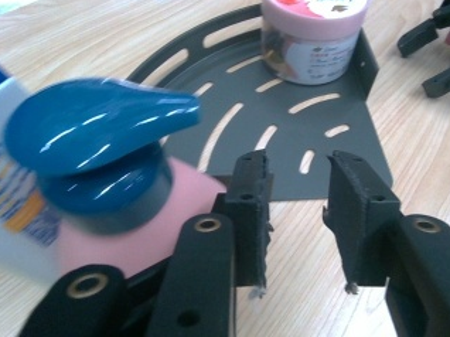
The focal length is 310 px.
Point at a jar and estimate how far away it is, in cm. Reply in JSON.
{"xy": [310, 24], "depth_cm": 24.7}
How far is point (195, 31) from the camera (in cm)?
28.3
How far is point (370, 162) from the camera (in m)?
0.255
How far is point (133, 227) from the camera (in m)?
0.081
